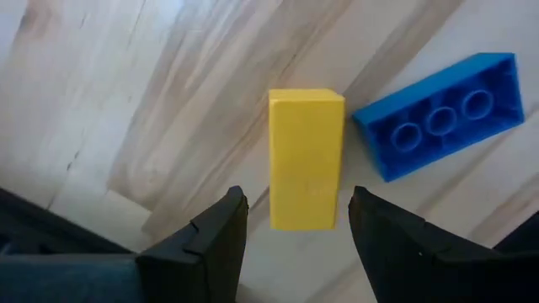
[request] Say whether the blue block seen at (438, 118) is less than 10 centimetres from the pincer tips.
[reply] yes
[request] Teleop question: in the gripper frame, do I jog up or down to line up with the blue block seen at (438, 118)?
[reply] up
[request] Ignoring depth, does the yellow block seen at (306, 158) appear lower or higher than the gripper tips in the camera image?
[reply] higher
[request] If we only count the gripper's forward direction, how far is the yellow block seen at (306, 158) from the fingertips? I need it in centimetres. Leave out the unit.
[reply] 0.7
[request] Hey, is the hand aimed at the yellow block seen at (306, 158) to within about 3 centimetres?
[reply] yes
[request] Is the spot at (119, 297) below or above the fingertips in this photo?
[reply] below
